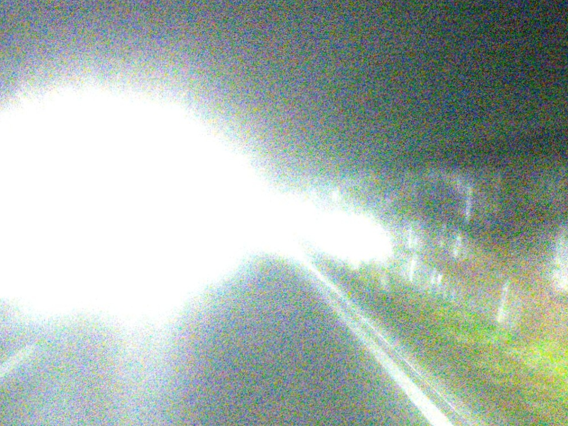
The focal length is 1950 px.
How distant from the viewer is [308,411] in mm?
13833

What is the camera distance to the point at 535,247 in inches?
711

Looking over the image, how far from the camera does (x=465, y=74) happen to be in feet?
202

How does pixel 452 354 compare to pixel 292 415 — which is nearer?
pixel 292 415

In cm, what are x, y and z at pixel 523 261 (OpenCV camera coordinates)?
(238, 48, 1936)

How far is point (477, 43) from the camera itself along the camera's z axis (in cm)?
6100

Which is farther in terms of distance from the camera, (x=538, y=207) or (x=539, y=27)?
(x=539, y=27)

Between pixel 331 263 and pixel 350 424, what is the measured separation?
21.3 metres

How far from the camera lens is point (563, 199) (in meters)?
17.3

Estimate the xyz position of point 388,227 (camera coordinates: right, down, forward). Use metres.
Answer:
(1.86, 0.26, 34.79)

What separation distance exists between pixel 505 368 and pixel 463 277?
8.00 metres

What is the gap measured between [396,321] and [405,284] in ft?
22.0

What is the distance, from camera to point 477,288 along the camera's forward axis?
872 inches

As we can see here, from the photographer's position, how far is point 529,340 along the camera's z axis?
1746 cm

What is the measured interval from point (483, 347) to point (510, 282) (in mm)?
2108

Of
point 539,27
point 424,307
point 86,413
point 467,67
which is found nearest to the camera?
point 86,413

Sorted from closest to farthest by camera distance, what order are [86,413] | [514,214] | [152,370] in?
[86,413]
[152,370]
[514,214]

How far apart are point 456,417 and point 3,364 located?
5.23 meters

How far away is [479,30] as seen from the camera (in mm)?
61027

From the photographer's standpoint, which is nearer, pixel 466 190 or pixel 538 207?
pixel 538 207

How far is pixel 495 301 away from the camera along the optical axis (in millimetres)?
20407

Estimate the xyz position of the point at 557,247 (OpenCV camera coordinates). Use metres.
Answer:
(2.42, 0.31, 17.23)

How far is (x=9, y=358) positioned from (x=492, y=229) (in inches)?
257
